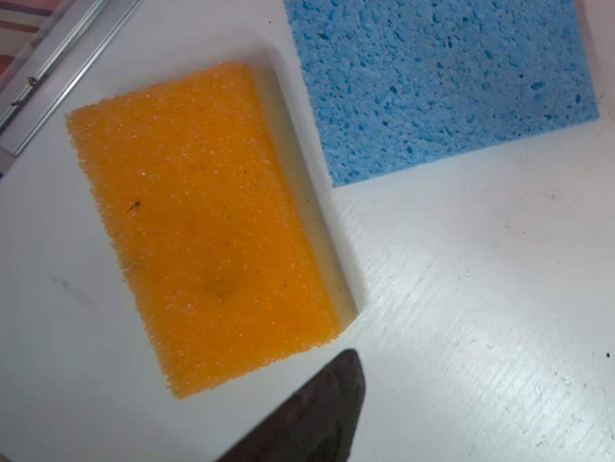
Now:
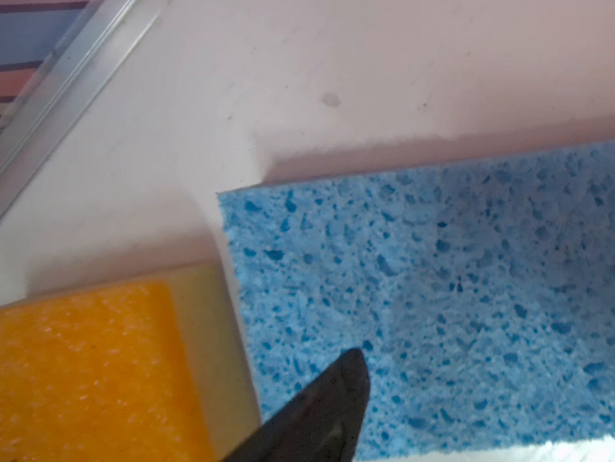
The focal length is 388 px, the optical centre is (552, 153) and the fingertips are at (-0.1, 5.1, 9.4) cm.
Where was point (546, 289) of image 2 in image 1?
[503, 39]
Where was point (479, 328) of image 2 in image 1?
[464, 69]
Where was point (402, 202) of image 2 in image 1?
out of view
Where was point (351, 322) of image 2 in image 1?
[381, 75]
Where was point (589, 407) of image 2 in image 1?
[537, 111]
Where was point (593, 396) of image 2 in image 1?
[539, 103]
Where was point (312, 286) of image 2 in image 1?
[352, 54]
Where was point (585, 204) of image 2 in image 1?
out of view
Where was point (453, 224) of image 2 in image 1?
[442, 4]
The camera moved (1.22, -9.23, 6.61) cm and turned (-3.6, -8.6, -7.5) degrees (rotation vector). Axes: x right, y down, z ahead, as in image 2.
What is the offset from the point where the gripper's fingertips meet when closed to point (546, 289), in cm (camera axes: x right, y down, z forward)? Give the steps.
Match in image 1: (503, 39)
Lens distortion: small
Corrected for the turn = (503, 39) rotated by (3.6, 8.6, 7.5) degrees = (578, 11)
Parallax in y = 11 − 289 = -278 px
Pixels from centre = 11 − 153 = -142 px
Depth = (focal length × move down − pixels from centre × move ahead) / parallax = (388 × (-9.23) − (-142) × 6.61) / (-278) = (-3581.24 − (-938.62)) / (-278) = -2642.62 / (-278) = 9.5 cm
Right of the camera ≈ -0.1 cm
Down from the camera ≈ 3.1 cm
Offset = (right, down, depth) − fingertips = (-0.1, 3.1, 9.5) − (-0.1, 5.1, 9.4) = (0.0, -2.0, 0.1) cm
Between the fingers? maybe
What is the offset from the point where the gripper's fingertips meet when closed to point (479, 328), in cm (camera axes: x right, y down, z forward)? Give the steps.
Match in image 1: (464, 69)
Lens distortion: small
Corrected for the turn = (464, 69) rotated by (3.6, 8.6, 7.5) degrees = (536, 38)
Parallax in y = 38 − 328 = -290 px
Pixels from centre = 38 − 153 = -115 px
Depth = (focal length × move down − pixels from centre × move ahead) / parallax = (388 × (-9.23) − (-115) × 6.61) / (-290) = (-3581.24 − (-760.15)) / (-290) = -2821.09 / (-290) = 9.7 cm
Right of the camera ≈ -1.8 cm
Down from the camera ≈ 4.1 cm
Offset = (right, down, depth) − fingertips = (-1.8, 4.1, 9.7) − (-0.1, 5.1, 9.4) = (-1.7, -1.0, 0.3) cm
Between the fingers? maybe
